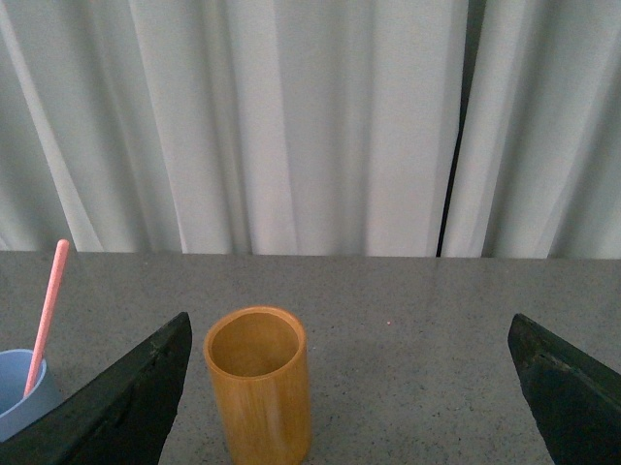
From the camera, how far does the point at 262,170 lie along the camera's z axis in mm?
586

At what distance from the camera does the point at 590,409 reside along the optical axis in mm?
74

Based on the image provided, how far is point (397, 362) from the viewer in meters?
0.452

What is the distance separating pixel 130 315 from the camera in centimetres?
53.4

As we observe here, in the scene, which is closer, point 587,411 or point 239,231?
point 587,411

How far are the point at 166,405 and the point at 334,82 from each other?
51.2cm

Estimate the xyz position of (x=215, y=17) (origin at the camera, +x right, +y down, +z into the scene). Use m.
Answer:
(-0.127, -0.293, 0.511)

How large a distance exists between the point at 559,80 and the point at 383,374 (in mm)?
456

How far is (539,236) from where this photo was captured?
631mm

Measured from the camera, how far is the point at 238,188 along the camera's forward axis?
2.123 feet

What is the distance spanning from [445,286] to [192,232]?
1.368 feet

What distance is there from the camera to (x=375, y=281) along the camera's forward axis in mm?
593

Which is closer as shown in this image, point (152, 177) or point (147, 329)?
point (147, 329)

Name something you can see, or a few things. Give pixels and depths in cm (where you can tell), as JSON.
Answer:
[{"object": "blue cup", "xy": [17, 392]}, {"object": "holder", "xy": [260, 397], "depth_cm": 28.2}]

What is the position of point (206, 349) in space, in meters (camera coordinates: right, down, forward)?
(-0.082, 0.087, 0.301)

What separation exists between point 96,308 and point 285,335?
35.4 centimetres

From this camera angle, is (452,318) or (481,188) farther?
(481,188)

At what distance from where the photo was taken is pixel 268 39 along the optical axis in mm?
474
